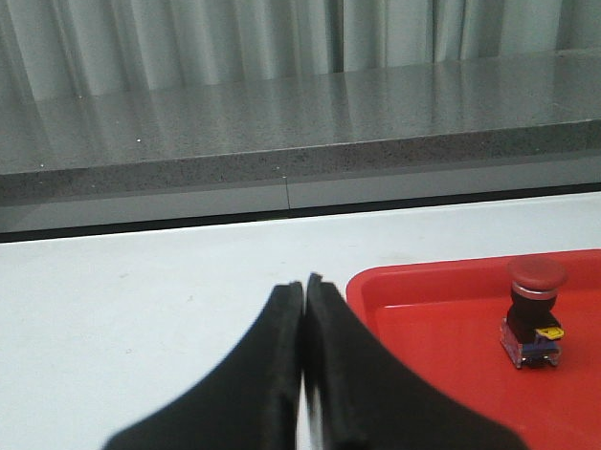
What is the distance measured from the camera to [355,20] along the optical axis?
1.059m

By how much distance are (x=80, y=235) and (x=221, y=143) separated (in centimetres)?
22.2

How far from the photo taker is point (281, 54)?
3.557ft

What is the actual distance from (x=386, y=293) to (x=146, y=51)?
0.881 metres

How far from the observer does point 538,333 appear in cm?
33.5

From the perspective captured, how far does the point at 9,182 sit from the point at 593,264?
658 mm

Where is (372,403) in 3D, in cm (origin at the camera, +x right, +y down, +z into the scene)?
(0.9, 2.3, 6.3)

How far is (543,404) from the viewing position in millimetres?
325

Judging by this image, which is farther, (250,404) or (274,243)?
(274,243)

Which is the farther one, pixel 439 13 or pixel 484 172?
pixel 439 13

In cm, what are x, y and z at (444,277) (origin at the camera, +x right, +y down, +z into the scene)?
(13.0, 4.7, 42.8)

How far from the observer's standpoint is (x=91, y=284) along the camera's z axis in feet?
1.705

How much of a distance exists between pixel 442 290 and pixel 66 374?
1.080 feet

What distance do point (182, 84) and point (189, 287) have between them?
757mm

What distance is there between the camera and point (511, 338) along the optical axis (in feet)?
1.165

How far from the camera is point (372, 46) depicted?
1.096 meters

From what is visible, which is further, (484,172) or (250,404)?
(484,172)

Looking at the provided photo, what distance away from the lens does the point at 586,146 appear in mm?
579

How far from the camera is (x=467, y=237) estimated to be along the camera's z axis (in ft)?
1.790

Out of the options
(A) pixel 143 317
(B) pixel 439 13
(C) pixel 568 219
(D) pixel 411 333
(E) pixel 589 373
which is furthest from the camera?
(B) pixel 439 13

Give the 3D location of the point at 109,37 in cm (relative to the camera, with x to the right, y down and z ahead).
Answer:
(-43.2, -42.4, 106.4)

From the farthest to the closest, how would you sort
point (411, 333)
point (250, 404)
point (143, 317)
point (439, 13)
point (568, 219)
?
point (439, 13) → point (568, 219) → point (143, 317) → point (411, 333) → point (250, 404)

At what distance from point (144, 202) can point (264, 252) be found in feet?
0.611
